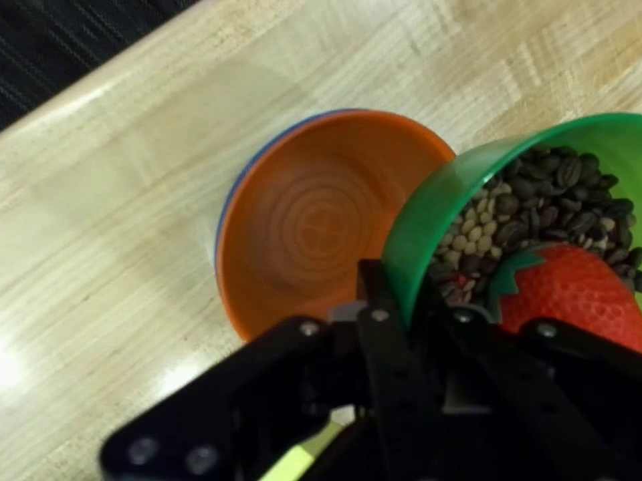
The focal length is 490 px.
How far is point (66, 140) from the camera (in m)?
0.210
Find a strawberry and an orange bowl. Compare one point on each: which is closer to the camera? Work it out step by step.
Strawberry: pixel (556, 282), depth ≈ 16.1 cm
Orange bowl: pixel (324, 186), depth ≈ 24.7 cm
Comparison: 16.1 < 24.7
Closer: strawberry
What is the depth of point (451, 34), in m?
0.253
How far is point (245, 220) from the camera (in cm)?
23.2
